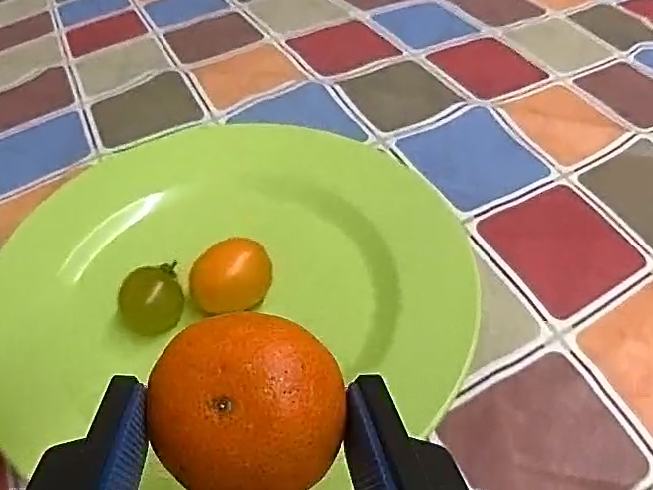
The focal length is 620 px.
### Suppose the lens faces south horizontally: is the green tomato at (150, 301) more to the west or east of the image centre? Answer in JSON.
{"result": "east"}

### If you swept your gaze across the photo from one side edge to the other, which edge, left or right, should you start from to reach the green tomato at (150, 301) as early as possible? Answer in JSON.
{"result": "left"}

